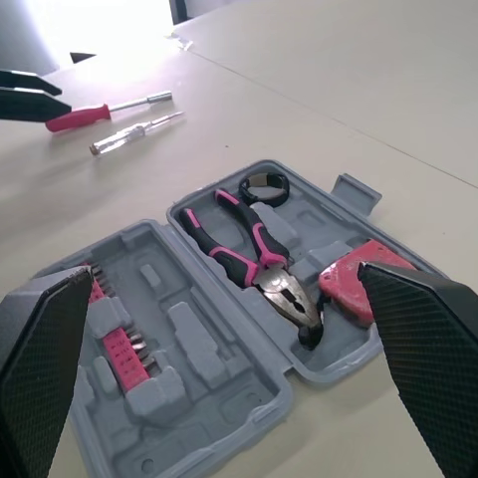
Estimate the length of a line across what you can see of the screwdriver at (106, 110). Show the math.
Actual span: about 17.5 cm
Edges: (47, 127), (170, 92)
Span in the image = sqrt((170 - 47)^2 + (127 - 92)^2) = 128 px
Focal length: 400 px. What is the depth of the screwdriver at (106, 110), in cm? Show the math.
Distance = focal length * actual span / span in the image = 400 * 17.5 / 128 = 54.7 cm
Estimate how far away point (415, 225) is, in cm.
31.1
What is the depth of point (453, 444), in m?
0.069
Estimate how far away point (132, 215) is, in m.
0.386
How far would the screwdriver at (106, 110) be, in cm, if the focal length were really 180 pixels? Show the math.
Distance = focal length * actual span / span in the image = 180 * 17.5 / 128 = 24.6 cm
